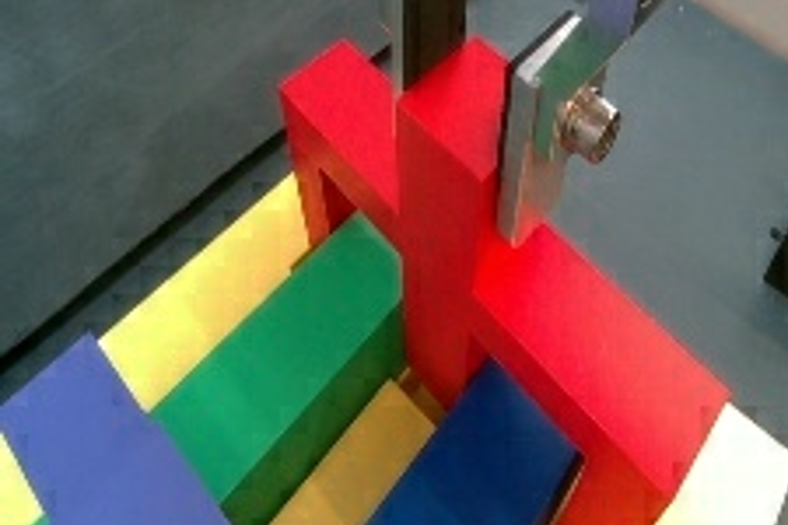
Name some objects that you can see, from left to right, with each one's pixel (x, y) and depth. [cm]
1. blue block: [71, 421]; 15.6 cm
2. yellow block: [218, 288]; 23.5 cm

